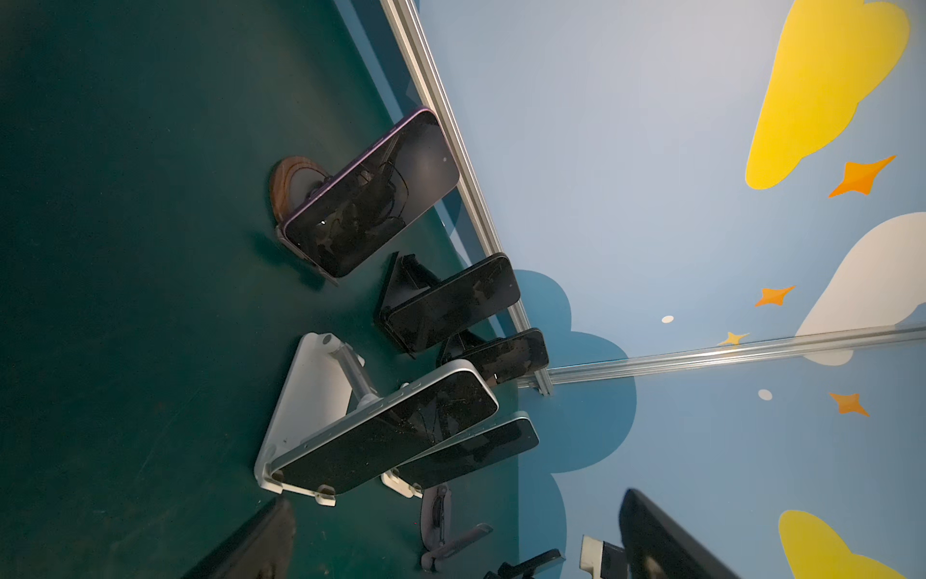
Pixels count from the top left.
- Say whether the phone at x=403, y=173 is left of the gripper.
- yes
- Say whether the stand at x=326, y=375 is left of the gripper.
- yes
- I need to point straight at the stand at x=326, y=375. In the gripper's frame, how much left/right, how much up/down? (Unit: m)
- 0.108 m left; 0.079 m down
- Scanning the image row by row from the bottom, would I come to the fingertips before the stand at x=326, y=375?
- yes
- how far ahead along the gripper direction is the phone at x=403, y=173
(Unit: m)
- 0.204 m
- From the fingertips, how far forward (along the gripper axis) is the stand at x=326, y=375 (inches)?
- 6.0 in
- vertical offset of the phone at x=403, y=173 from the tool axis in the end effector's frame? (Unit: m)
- 0.062 m up
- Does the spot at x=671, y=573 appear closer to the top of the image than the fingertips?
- no
